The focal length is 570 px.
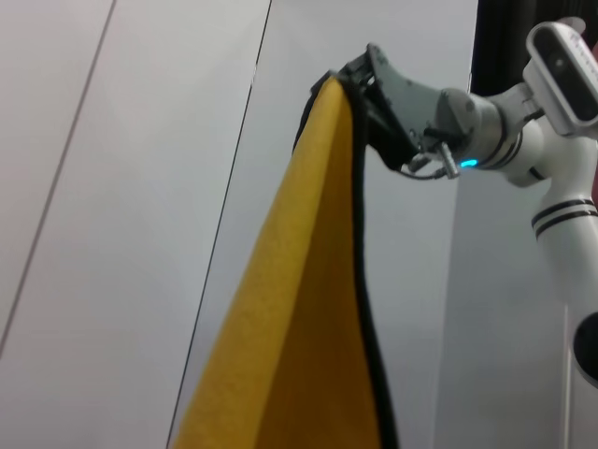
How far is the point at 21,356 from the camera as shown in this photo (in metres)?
0.576

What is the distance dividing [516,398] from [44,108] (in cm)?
109.9

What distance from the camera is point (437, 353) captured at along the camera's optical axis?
837 mm

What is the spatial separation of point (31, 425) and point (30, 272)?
159 millimetres

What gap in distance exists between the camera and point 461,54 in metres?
0.987

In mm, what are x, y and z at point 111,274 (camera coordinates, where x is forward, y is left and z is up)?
(709, 225, -58)

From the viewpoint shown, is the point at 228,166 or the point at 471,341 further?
the point at 471,341

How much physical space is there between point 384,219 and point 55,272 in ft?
1.655

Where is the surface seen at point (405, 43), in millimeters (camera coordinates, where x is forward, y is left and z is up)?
(1019, -201, 328)

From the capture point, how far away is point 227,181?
99.7cm

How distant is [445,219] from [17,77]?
0.625 metres

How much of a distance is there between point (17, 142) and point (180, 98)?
317 millimetres

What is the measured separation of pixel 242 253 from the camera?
3.106 feet

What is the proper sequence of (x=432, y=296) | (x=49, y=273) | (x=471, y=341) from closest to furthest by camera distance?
(x=49, y=273)
(x=432, y=296)
(x=471, y=341)

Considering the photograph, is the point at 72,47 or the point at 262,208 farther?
the point at 262,208

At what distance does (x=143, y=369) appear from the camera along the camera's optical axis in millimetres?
788

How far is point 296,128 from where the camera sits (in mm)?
1007

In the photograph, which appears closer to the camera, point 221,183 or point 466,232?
point 221,183

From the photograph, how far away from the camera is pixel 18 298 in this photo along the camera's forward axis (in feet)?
1.867

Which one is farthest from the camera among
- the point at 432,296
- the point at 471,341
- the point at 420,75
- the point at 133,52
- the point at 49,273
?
the point at 471,341

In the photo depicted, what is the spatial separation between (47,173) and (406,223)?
1.764 feet

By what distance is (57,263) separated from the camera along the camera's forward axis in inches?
24.29

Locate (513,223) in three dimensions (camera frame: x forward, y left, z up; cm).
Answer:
(139.4, -53.6, 1.1)
